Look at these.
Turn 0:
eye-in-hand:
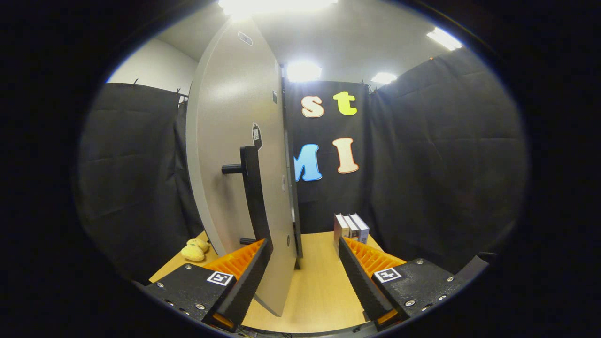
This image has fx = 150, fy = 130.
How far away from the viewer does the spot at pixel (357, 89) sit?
1.058 metres.
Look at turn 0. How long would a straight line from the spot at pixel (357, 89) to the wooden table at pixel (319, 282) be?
1.500 metres.
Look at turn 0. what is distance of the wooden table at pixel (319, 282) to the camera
0.475 metres.
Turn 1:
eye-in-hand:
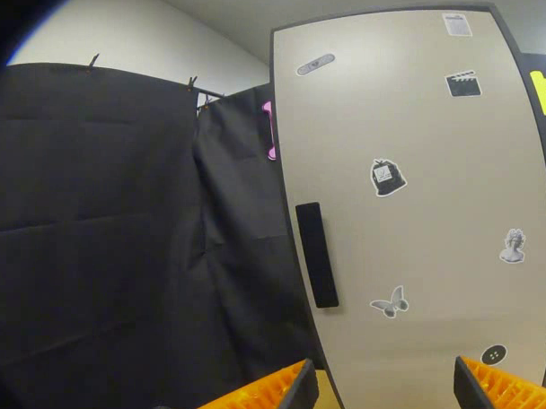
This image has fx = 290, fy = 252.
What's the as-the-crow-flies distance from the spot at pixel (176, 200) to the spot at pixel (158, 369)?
0.737 metres.
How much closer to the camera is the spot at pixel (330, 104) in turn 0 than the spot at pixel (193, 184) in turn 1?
0.194 metres.
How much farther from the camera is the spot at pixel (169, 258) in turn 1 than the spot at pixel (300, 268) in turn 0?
0.505 metres.
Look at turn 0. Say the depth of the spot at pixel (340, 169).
1.108 metres.
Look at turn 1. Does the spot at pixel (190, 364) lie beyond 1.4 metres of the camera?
No.
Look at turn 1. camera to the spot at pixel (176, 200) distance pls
1.176 metres.
